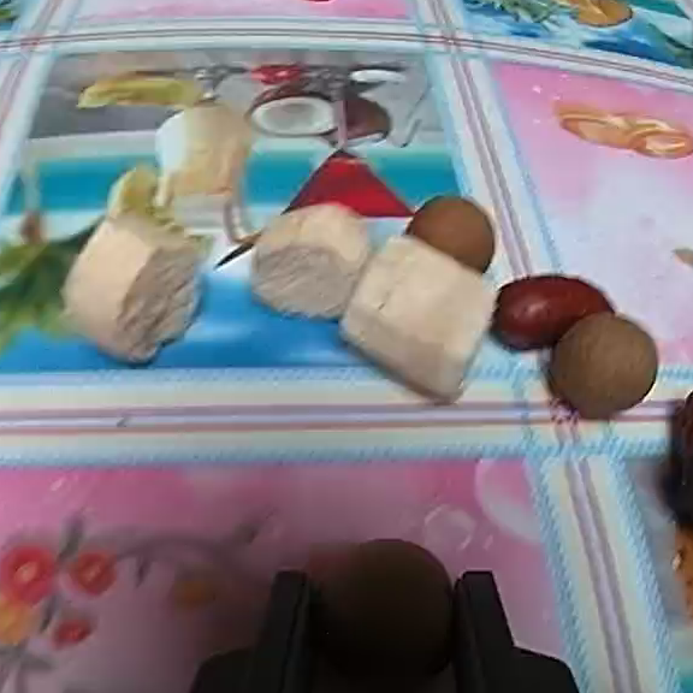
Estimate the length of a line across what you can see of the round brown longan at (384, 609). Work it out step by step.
Actual size ~ 2.3 cm
Opposite edges: (369, 541), (402, 683)
Apparent size = sqrt((402 - 369)**2 + (683 - 541)**2) = 146 px
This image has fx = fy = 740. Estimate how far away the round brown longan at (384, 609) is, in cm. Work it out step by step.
Depth = focal length * actual size / apparent size = 740 * 2.3 / 146 = 11.7 cm
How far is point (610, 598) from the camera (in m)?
0.137
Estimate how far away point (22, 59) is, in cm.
20.2
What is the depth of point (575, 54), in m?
0.246
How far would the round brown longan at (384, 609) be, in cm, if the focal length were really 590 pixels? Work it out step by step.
Depth = focal length * actual size / apparent size = 590 * 2.3 / 146 = 9.3 cm
